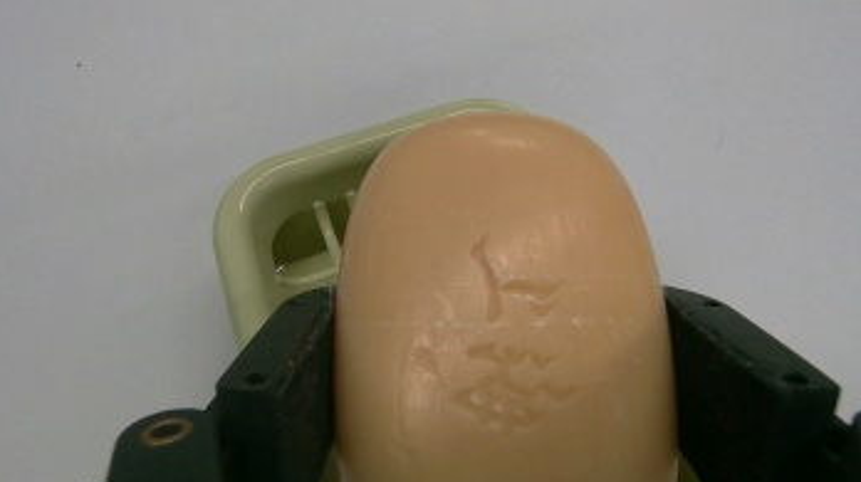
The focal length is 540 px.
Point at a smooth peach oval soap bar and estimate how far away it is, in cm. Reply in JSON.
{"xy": [503, 372], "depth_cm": 7.3}
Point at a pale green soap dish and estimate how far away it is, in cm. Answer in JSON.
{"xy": [285, 206], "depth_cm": 12.9}
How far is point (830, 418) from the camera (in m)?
0.065
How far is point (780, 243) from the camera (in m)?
0.156
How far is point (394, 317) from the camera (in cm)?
7.7
